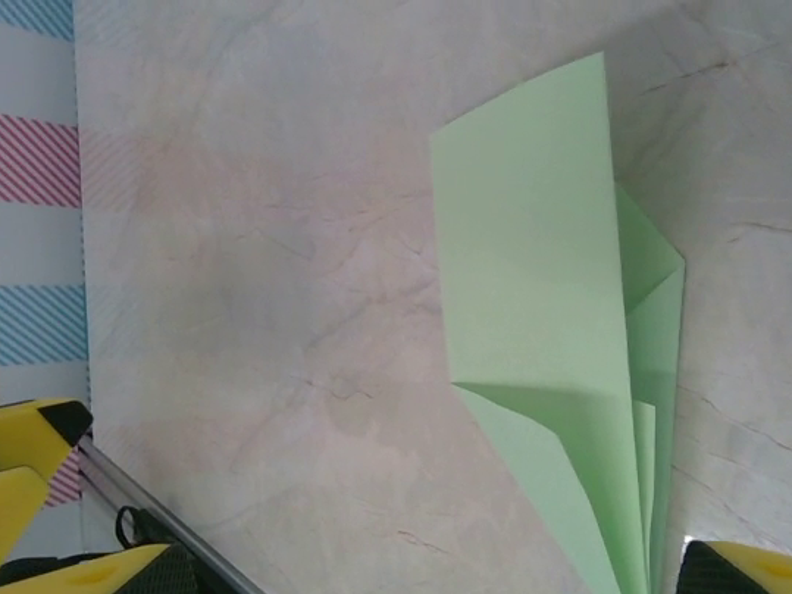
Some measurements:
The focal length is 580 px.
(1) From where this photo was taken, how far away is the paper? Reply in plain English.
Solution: Its depth is about 0.190 metres.
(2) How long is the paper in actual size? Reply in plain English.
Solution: Around 0.169 metres, longest side.
